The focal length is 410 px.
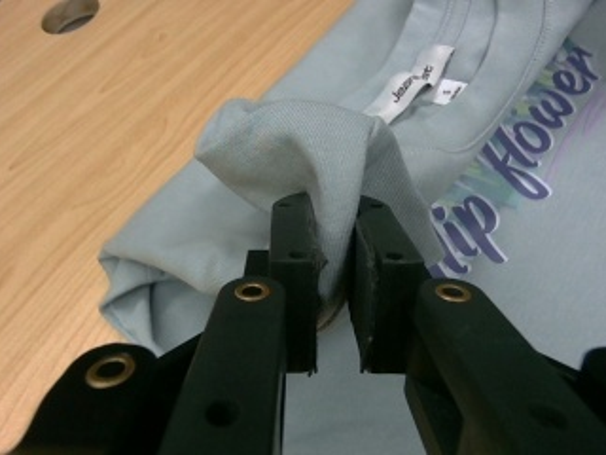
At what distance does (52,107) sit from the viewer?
0.899ft

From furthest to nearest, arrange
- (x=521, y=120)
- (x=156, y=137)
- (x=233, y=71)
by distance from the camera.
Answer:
1. (x=233, y=71)
2. (x=156, y=137)
3. (x=521, y=120)

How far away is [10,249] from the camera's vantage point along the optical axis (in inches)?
8.66

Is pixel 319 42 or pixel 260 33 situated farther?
pixel 260 33

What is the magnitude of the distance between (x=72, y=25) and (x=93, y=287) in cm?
25.3

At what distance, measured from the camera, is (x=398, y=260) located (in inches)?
3.09

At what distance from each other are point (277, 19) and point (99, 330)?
23.1 cm

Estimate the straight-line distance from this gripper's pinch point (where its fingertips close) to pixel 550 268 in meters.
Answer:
0.118

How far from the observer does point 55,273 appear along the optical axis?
0.208 metres

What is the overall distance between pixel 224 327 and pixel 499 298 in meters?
0.143

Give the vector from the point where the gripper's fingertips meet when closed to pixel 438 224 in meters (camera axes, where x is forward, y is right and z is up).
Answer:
(0.081, 0.056, 0.003)

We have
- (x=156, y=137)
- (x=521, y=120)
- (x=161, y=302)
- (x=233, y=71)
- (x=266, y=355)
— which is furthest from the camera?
(x=233, y=71)

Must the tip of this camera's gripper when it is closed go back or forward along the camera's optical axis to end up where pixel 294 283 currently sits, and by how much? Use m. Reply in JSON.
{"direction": "back", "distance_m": 0.032}

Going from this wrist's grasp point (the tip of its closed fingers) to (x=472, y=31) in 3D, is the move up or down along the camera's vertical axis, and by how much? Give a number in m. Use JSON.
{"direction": "up", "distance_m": 0.090}

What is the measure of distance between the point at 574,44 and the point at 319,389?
235 mm

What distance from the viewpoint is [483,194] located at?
198mm

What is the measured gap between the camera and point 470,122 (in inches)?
6.69

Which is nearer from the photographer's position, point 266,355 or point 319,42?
point 266,355

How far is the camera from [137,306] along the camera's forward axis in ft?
0.620

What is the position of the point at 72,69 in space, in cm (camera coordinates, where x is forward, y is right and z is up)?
(29.1, -16.6, 11.4)

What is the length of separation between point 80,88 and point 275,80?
0.139m

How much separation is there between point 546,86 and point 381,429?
0.196 m

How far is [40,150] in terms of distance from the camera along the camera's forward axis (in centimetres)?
25.4

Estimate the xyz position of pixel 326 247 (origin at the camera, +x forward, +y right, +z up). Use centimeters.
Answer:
(9.7, 0.6, -0.5)

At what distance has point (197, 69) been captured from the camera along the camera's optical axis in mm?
273

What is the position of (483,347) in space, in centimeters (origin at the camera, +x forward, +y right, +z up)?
(6.1, 2.7, -1.8)
